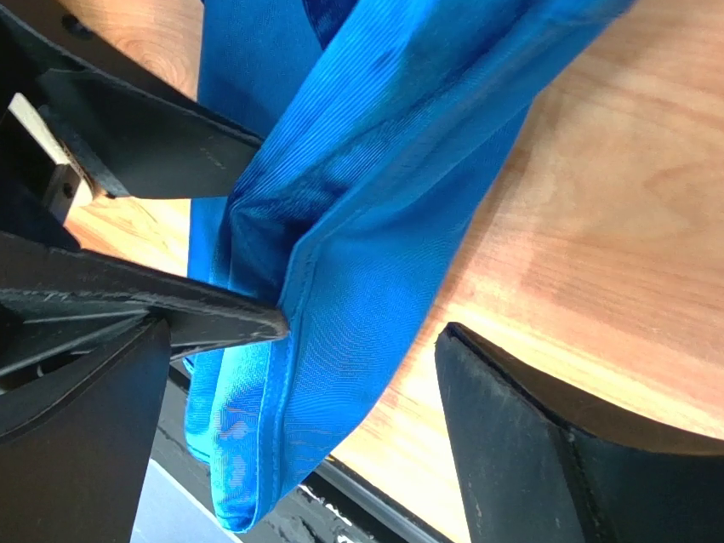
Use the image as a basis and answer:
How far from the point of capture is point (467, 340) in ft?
0.41

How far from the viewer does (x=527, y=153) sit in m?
0.15

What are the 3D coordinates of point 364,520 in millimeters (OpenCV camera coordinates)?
(1, 127, 282)

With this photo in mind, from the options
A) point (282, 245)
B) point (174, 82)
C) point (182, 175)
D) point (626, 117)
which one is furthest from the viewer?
point (174, 82)

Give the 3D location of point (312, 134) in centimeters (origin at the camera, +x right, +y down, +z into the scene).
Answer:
(-1.2, -3.2, 12.9)

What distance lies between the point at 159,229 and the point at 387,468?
0.538 feet

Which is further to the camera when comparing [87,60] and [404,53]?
[87,60]

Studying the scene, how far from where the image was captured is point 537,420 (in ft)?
0.28

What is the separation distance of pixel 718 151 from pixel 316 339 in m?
0.11

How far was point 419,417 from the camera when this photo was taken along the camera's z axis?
0.716ft

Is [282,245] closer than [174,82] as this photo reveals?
Yes

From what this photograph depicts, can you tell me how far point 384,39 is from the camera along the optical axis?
113mm

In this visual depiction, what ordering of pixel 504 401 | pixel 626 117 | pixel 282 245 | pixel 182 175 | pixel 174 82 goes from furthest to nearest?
pixel 174 82 → pixel 182 175 → pixel 282 245 → pixel 626 117 → pixel 504 401

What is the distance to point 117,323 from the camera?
13.6 centimetres

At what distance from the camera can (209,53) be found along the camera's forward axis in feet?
0.59

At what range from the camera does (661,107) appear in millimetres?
124

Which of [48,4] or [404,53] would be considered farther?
[48,4]

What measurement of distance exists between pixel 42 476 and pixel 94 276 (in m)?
0.06

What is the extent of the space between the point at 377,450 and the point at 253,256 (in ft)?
0.42

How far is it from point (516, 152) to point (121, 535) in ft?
0.42

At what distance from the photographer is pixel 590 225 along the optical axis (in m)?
0.14

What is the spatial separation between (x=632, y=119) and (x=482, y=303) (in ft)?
0.22

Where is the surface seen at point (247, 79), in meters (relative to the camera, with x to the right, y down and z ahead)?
(-0.038, -0.063, 0.177)
